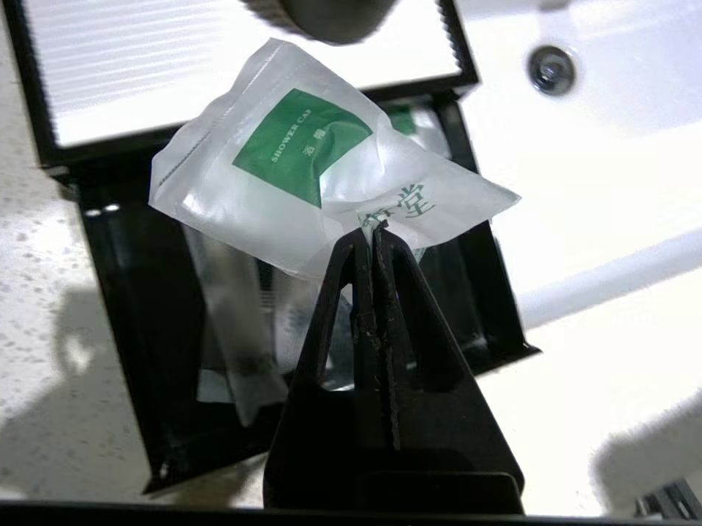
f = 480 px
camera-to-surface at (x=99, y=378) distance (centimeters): 26.0
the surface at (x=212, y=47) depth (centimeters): 26.5
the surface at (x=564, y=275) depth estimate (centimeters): 46.2
